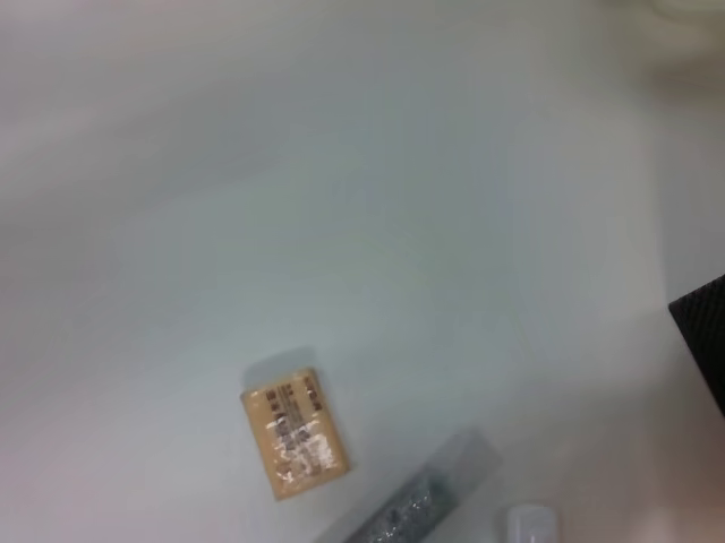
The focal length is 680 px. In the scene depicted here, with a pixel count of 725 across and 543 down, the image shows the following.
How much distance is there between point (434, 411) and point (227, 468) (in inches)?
2.50

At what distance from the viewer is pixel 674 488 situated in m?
0.20

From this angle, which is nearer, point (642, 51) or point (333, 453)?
point (333, 453)

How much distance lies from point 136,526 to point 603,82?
209 mm

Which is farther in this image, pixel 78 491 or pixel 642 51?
pixel 642 51

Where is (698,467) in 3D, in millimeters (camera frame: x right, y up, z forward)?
(98, -58, 206)

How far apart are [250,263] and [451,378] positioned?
73 mm

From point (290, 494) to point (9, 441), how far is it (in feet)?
0.28

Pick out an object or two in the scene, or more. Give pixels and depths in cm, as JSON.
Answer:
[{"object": "bar", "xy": [410, 513], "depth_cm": 19.0}, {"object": "eraser", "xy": [291, 434], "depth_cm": 19.5}]

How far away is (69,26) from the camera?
0.24 m

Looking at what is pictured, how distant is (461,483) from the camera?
0.20m

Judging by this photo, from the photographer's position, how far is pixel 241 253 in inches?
8.71

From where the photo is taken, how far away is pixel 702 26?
0.825 feet

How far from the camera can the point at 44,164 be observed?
22.9 cm

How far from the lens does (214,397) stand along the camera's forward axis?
208 millimetres

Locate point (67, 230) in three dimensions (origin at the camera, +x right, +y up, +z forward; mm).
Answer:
(-97, 14, 222)

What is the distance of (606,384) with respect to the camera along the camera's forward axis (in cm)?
21.3

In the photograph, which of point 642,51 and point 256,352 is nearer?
point 256,352
